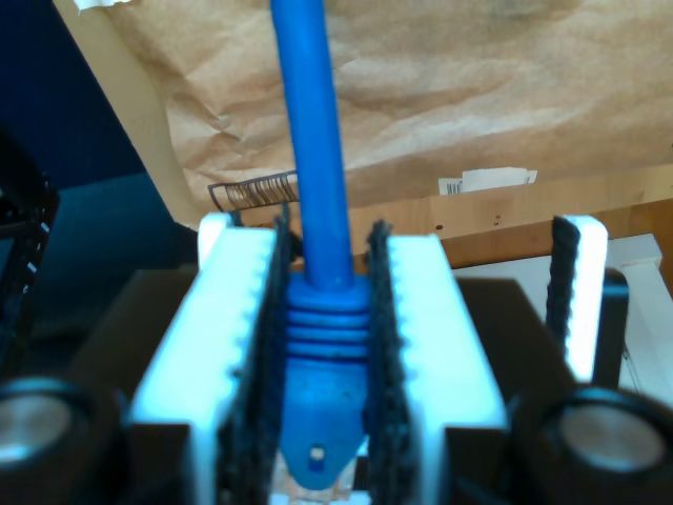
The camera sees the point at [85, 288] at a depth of 114.1 cm.
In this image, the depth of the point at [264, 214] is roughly 54.7 cm.
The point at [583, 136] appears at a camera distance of 48.1 cm.
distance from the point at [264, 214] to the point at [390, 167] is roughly 11.9 cm
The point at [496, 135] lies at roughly 47.7 cm from the camera.
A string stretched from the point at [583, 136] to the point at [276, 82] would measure 23.0 cm.
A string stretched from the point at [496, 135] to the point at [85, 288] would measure 88.9 cm.
